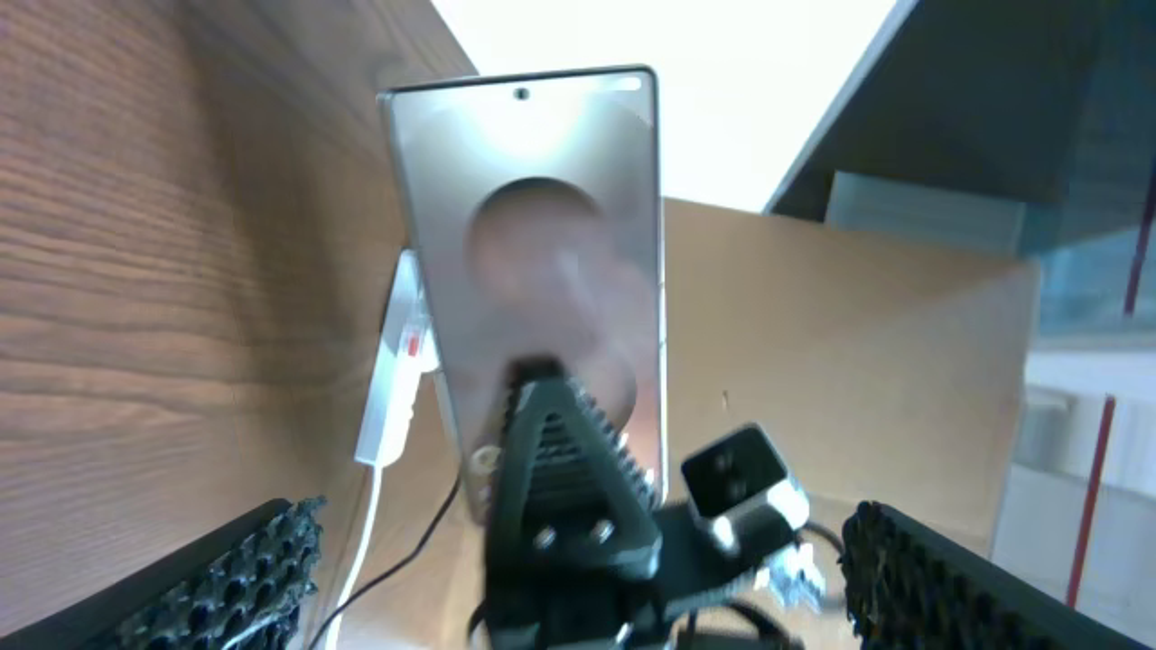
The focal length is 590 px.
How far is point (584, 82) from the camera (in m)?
0.168
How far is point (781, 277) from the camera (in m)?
0.901
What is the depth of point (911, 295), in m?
0.859
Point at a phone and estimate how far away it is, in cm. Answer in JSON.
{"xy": [524, 150], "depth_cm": 17.8}
